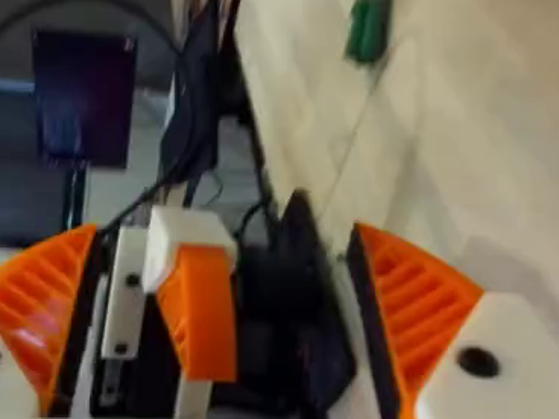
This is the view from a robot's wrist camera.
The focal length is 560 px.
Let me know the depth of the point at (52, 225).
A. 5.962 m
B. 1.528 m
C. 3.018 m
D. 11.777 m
C
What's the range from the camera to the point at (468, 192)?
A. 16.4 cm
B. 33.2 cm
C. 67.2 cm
B
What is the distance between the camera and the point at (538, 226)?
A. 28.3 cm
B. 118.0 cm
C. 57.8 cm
A
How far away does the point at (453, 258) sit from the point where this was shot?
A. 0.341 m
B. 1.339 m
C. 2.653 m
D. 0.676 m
A
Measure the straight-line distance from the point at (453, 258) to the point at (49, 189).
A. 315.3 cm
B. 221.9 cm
A
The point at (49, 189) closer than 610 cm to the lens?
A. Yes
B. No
A
